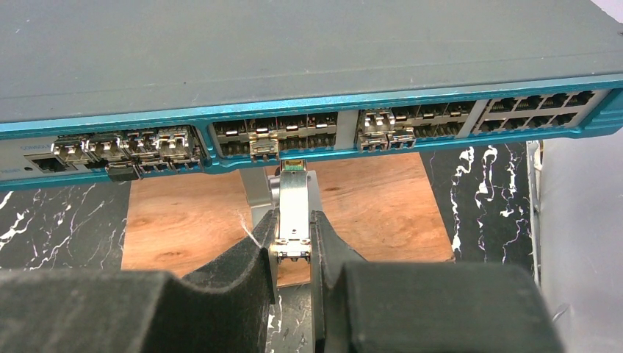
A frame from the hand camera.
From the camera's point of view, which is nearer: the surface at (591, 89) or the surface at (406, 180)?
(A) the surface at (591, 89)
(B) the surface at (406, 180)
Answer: A
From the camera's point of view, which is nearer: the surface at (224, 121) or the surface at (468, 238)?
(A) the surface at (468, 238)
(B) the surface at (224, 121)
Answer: B
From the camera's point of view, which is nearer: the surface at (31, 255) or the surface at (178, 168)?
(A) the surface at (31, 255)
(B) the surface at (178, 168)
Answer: B
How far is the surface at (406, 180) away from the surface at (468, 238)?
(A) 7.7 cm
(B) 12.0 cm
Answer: B
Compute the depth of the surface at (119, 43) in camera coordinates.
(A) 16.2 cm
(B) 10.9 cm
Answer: A
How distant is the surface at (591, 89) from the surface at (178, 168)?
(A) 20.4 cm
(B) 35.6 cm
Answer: A
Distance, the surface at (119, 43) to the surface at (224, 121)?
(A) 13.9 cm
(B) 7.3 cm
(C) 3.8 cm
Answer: B
